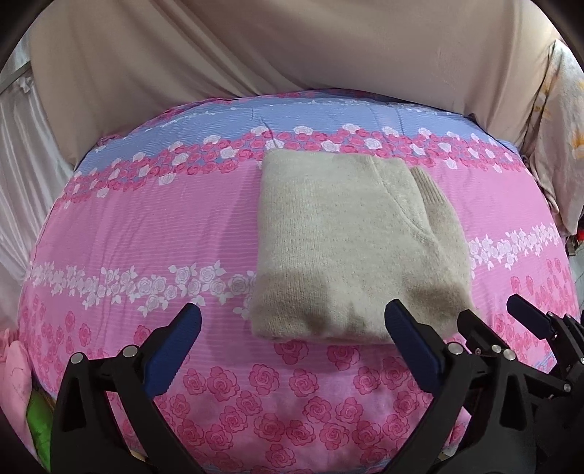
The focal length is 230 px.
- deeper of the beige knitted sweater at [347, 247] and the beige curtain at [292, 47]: beige curtain
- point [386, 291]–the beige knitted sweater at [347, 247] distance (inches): 2.2
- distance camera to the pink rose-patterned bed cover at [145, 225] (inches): 12.5
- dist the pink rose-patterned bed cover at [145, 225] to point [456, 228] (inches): 18.0
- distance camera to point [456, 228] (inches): 8.9
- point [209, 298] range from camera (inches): 10.1
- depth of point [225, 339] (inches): 9.1
